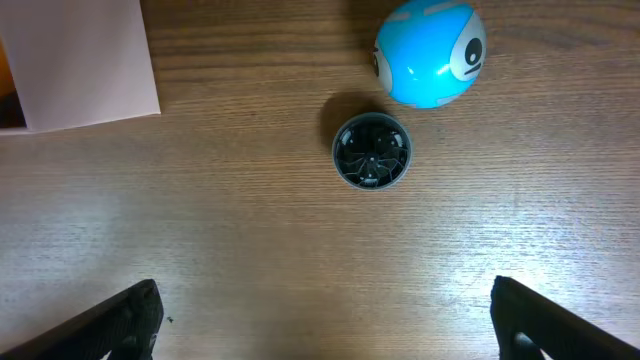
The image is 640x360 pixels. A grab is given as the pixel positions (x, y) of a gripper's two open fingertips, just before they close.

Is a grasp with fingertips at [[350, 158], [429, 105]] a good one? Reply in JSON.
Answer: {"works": false, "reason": "finger_hits_object"}

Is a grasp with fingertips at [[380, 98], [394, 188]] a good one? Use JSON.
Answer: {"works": true}

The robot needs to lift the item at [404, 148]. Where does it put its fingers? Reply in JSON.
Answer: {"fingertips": [[320, 159], [422, 136]]}

